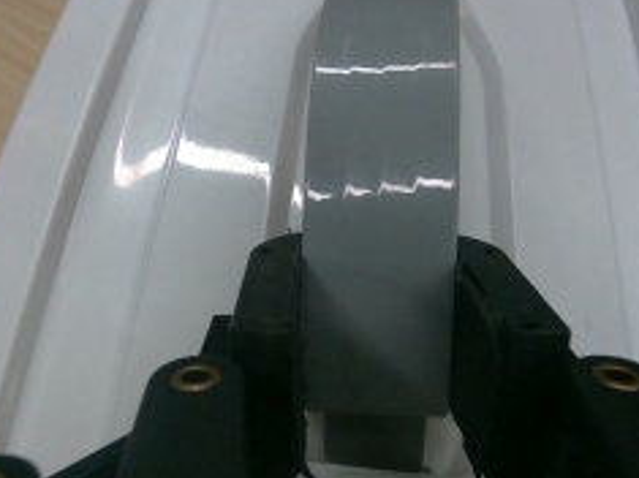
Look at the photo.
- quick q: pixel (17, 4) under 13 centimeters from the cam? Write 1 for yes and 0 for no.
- 0
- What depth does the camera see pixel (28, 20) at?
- 32.1 centimeters
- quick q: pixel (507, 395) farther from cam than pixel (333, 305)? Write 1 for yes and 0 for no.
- 0
